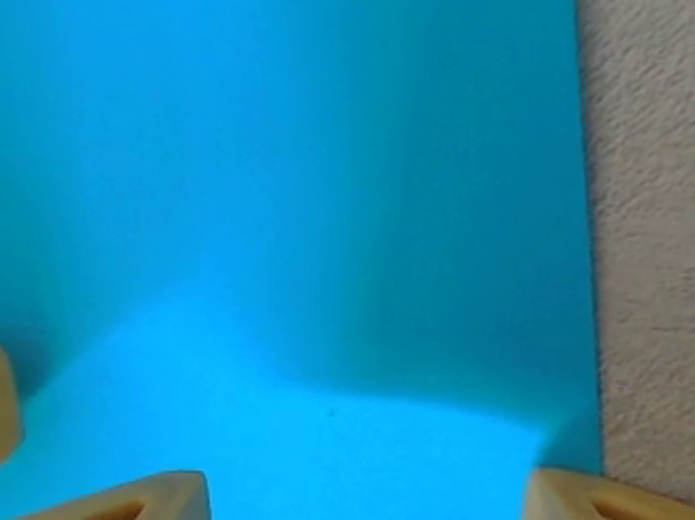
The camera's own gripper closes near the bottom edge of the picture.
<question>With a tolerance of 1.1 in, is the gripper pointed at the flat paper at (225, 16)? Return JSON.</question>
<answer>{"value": false}</answer>
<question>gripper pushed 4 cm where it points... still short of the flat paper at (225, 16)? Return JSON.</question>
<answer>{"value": false}</answer>
